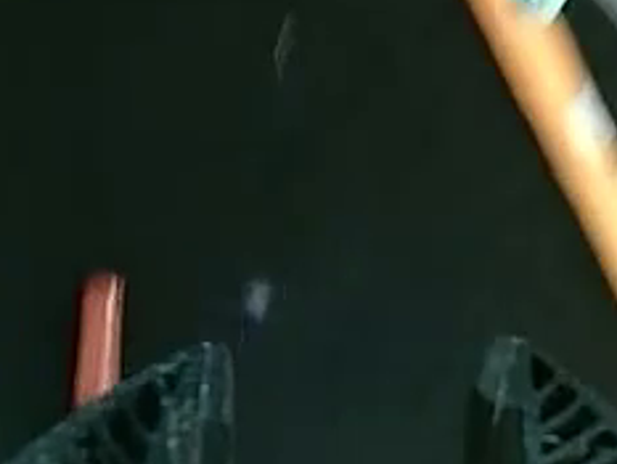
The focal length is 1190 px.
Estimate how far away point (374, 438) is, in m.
0.28
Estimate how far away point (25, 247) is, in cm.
27.3
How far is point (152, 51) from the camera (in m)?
0.27
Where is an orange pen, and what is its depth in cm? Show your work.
Position in the image: (615, 194)
Edge pixels: (531, 125), (597, 92)
Span in pixels = √((597 − 531)² + (125 − 92)²) = 74 px
Real span ≈ 1.7 cm
Depth = focal length × real span / span in pixels = 1190 × 1.7 / 74 = 27.3 cm
